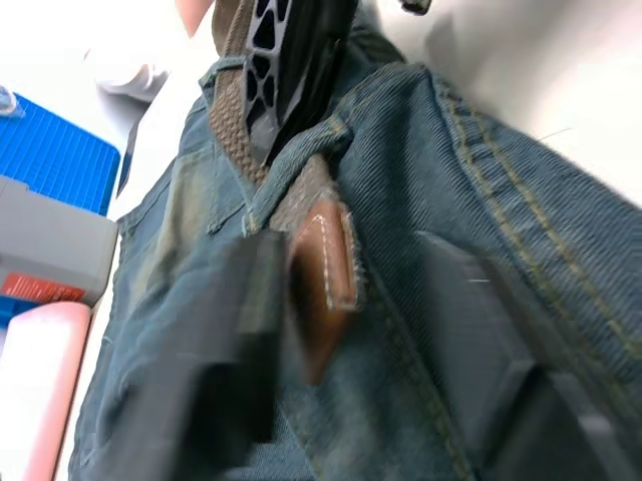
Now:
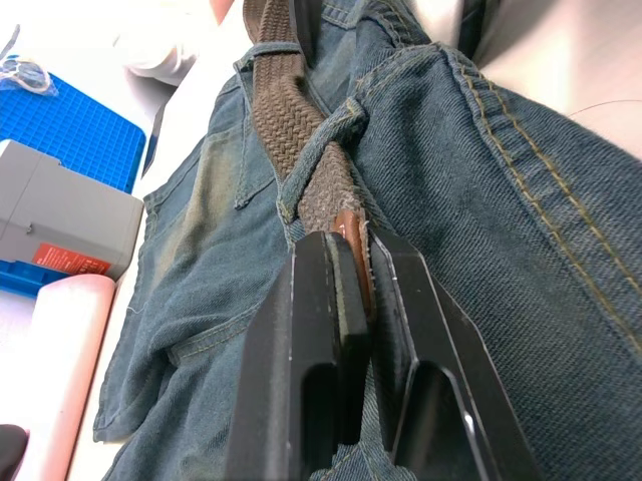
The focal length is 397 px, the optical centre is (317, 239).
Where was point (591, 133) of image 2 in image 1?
[571, 165]
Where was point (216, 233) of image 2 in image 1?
[189, 260]
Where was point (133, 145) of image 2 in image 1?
[107, 164]
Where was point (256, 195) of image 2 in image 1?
[228, 220]
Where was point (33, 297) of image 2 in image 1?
[4, 327]
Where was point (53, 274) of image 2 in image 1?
[24, 303]
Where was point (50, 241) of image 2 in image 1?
[19, 270]
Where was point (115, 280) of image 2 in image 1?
[91, 306]
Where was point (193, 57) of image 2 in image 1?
[164, 73]
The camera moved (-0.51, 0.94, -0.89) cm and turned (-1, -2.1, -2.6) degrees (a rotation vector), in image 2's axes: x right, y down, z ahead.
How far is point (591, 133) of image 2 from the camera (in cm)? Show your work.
Same point in image 1: (571, 165)
Lens distortion: small
Corrected for the turn = (571, 165) rotated by (1, 2.1, 2.6) degrees = (596, 168)
Shift in y = 168 - 133 = 35 px
Pixels from centre = 168 - 239 = -71 px
Depth = (focal length * move down - pixels from centre * move ahead) / shift = (397 * 0.94 - (-71) * (-0.89)) / 35 = (373.18 - 63.19) / 35 = 309.99 / 35 = 8.9 cm
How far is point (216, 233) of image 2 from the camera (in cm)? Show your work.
Same point in image 1: (189, 260)
Lens distortion: small
Corrected for the turn = (189, 260) rotated by (1, 2.1, 2.6) degrees = (204, 247)
Shift in y = 247 - 233 = 14 px
Pixels from centre = 247 - 239 = 8 px
Depth = (focal length * move down - pixels from centre * move ahead) / shift = (397 * 0.94 - 8 * (-0.89)) / 14 = (373.18 - (-7.12)) / 14 = 380.3 / 14 = 27.2 cm
